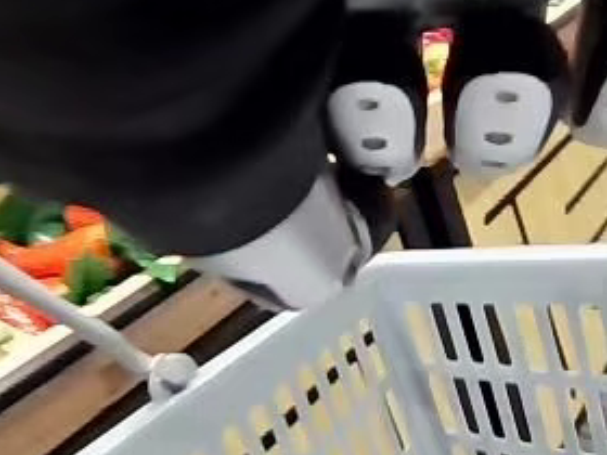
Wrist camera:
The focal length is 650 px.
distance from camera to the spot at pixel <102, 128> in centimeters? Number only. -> 6.7
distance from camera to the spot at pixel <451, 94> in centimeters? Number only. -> 8.8
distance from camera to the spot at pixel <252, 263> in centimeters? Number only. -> 9.2
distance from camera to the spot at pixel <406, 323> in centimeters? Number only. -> 33.1
